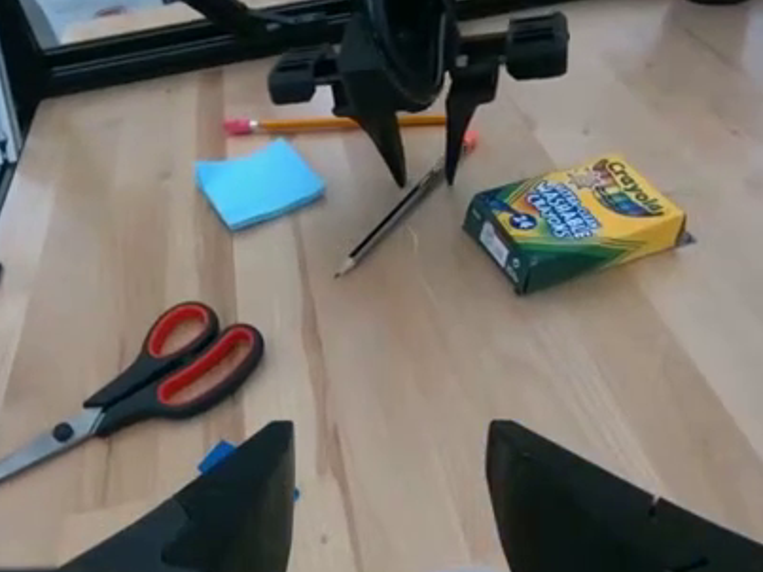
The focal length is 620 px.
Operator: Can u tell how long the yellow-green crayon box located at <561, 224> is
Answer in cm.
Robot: 10.6
